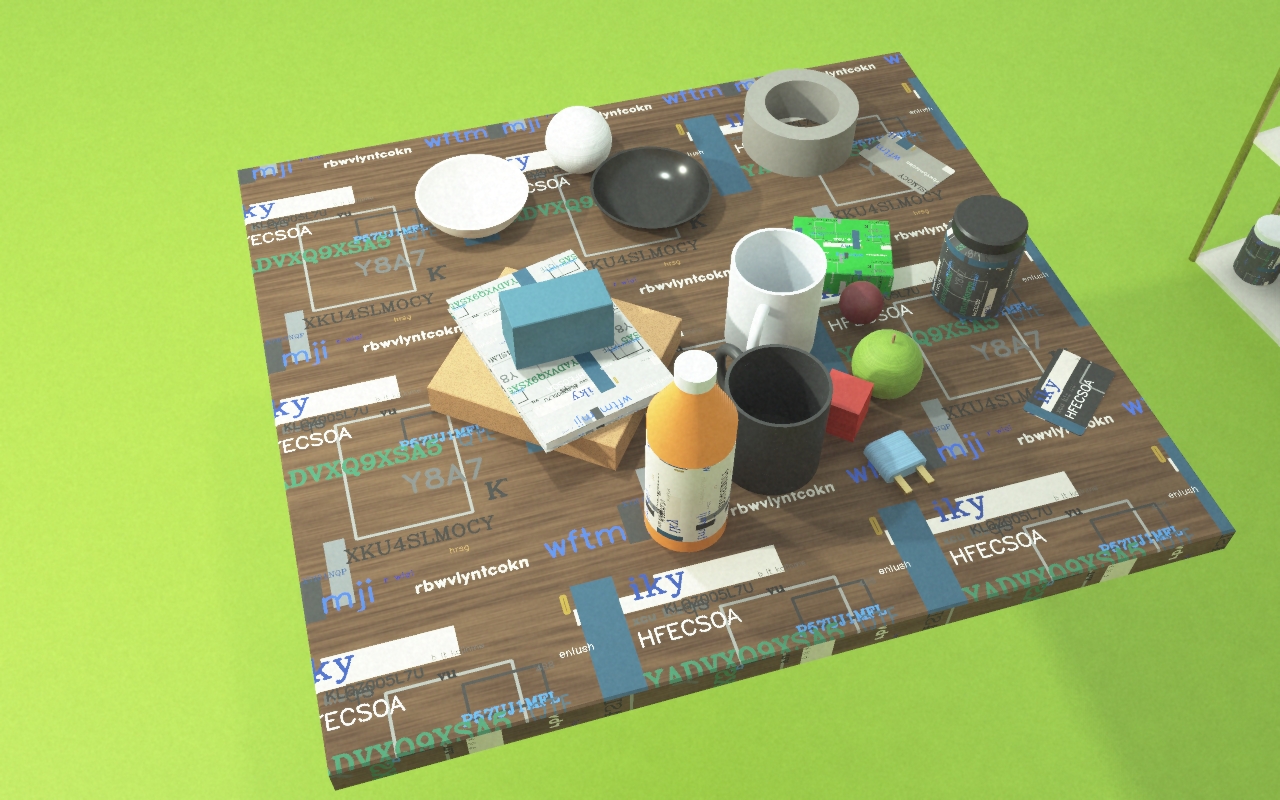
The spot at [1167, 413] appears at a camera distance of 2.00 meters.
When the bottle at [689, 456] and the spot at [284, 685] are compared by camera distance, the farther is the spot at [284, 685].
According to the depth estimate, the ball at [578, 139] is 1.25 meters from the camera.
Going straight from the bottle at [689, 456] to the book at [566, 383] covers 0.19 meters.
